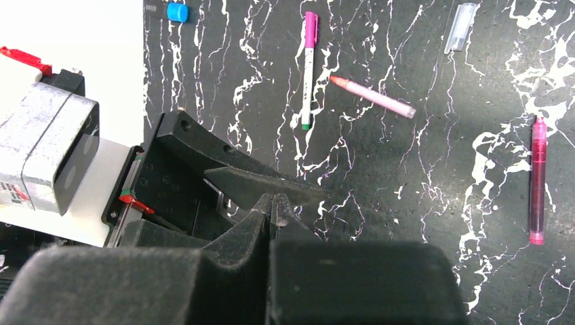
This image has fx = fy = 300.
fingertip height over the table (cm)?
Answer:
22.4
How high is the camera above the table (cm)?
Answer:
34.0
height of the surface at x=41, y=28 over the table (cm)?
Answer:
14.3
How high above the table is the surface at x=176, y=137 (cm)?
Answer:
23.3
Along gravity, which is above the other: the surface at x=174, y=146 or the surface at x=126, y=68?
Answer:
surface at x=174, y=146
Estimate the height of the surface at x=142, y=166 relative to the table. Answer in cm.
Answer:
25.2
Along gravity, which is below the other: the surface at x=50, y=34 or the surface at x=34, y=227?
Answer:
surface at x=50, y=34
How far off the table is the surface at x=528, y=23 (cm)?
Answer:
0.0
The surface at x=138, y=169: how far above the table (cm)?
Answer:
25.3
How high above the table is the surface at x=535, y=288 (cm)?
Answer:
0.0
